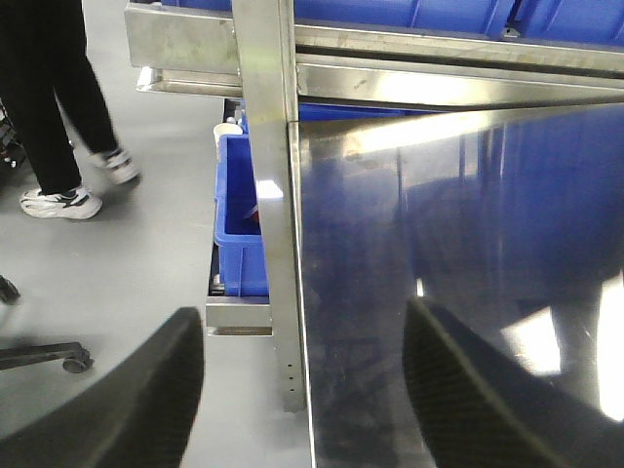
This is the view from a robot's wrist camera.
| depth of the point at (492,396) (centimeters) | 7.6 |
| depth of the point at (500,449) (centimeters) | 7.1 |
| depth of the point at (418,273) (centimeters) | 40.1 |
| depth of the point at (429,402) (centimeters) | 10.5 |
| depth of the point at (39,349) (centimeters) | 111.7 |
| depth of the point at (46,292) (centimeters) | 133.0 |
